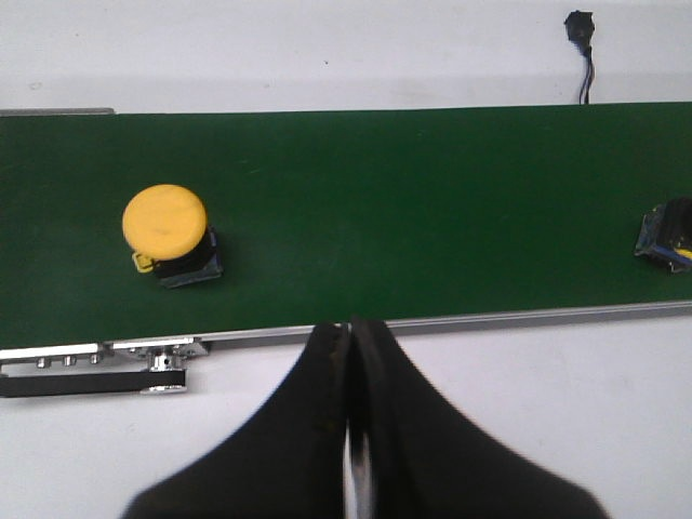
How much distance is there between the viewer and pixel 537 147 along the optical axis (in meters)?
0.369

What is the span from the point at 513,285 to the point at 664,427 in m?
0.172

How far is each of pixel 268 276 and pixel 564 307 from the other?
0.186 m

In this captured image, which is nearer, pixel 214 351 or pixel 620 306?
pixel 620 306

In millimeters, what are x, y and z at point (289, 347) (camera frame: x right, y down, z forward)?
(-41, 80, 378)

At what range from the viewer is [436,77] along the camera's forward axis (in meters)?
0.461

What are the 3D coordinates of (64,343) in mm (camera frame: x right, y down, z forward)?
(-157, 60, 296)

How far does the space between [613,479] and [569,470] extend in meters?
0.032

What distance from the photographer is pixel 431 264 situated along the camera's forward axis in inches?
13.18

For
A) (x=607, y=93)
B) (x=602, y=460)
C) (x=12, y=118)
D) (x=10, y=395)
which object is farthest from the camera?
(x=607, y=93)

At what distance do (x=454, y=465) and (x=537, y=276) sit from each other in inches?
11.60

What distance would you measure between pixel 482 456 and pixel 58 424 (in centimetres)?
35.8

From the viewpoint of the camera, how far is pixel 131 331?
0.303 meters

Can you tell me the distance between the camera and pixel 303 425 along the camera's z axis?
7.5cm

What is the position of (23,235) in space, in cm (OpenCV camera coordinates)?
(-19.0, 0.0, 31.5)

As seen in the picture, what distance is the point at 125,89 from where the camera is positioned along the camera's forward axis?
42.6cm

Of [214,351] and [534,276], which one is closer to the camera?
[534,276]

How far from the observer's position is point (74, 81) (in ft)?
1.389

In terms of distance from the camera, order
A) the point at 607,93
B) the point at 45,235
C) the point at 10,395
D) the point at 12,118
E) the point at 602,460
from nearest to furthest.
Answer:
the point at 10,395 → the point at 45,235 → the point at 12,118 → the point at 602,460 → the point at 607,93

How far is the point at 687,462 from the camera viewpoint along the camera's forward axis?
380mm

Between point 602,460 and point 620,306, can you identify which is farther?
point 602,460

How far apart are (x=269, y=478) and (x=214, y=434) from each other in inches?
12.63

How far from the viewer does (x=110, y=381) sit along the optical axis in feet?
1.016
